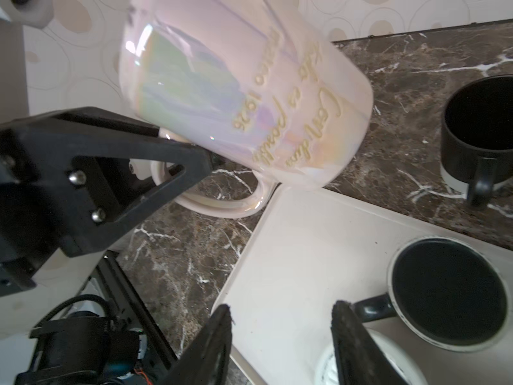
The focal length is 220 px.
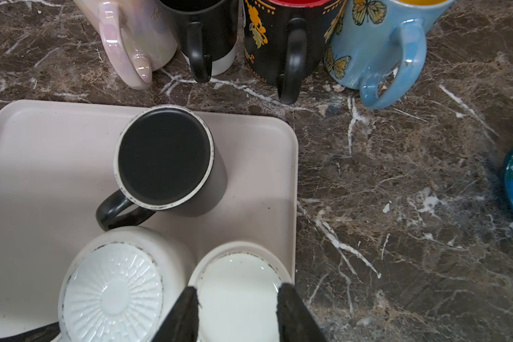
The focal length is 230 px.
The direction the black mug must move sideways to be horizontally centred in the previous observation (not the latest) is left.
